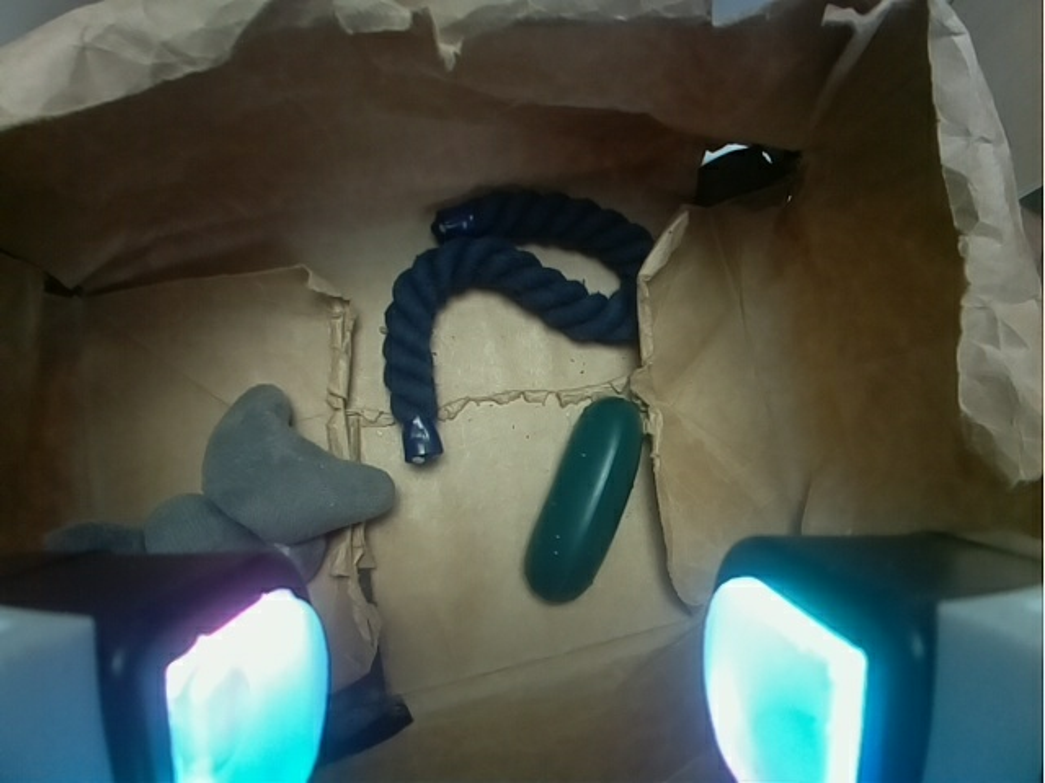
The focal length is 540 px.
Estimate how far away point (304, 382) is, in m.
0.188
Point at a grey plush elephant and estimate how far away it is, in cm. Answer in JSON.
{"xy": [276, 472], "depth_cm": 15.0}
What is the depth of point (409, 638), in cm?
17.9
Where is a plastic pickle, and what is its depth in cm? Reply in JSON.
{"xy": [585, 499], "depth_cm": 17.5}
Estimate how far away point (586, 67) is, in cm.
13.7
